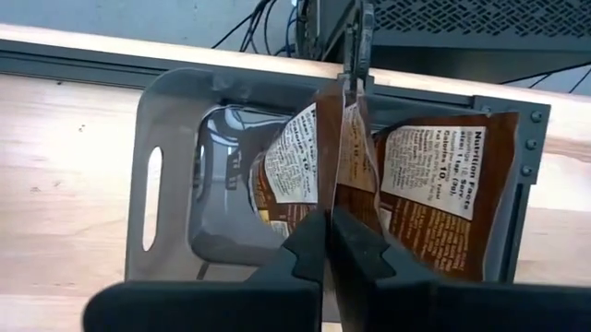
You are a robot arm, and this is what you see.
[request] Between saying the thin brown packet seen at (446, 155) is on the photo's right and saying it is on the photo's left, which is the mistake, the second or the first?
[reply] the second
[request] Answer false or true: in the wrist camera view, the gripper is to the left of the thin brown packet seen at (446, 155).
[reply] true
